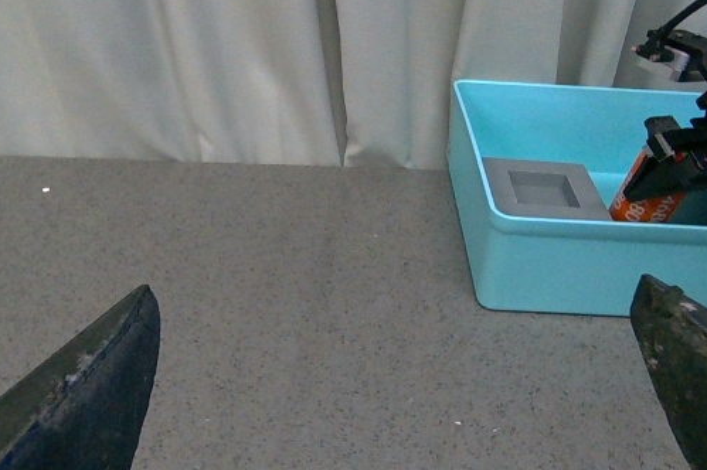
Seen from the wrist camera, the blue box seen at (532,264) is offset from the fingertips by 13.8 centimetres right.
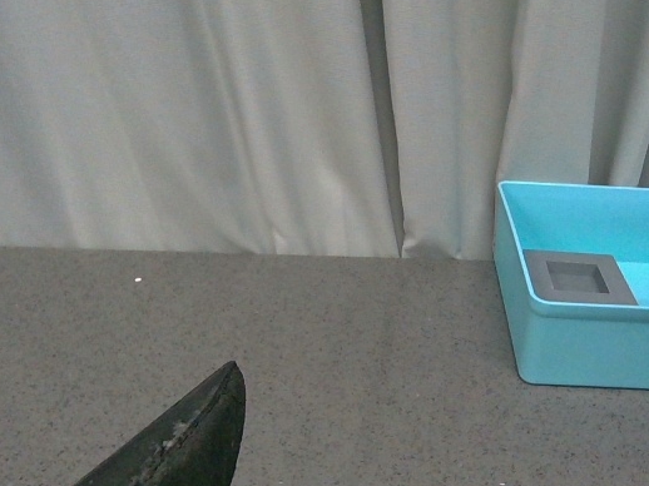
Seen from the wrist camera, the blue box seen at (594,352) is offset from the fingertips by 16.0 centimetres right.
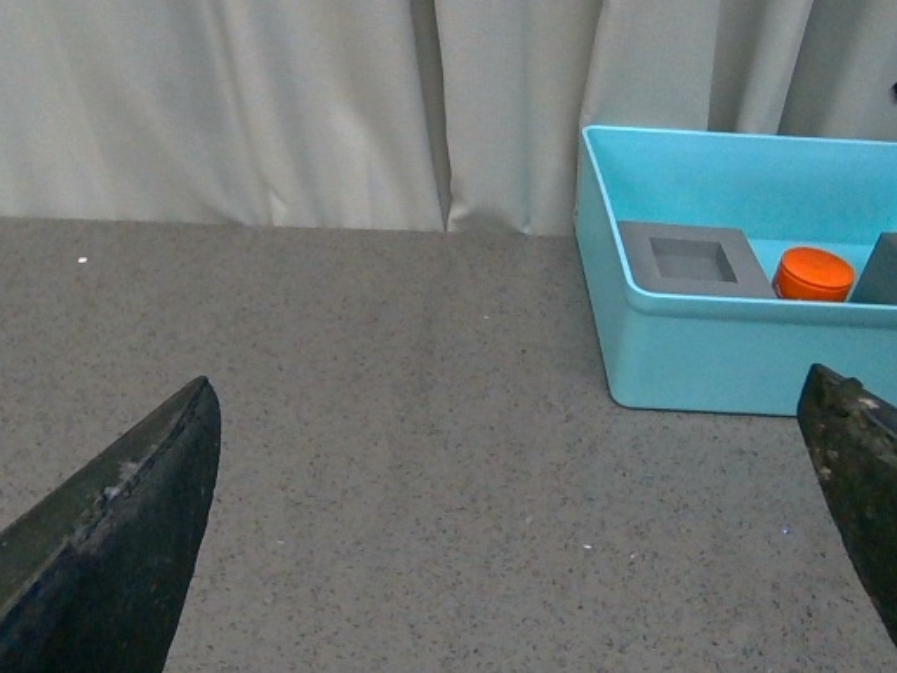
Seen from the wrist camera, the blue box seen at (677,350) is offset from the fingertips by 13.8 centimetres right.
